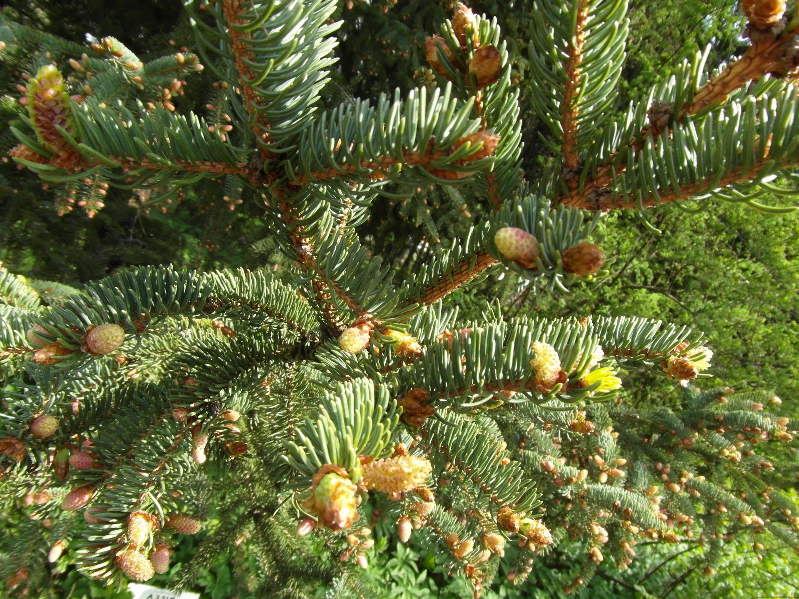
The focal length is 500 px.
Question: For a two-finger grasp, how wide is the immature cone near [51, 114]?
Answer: 1.1 cm

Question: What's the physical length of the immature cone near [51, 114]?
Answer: 2.8 cm

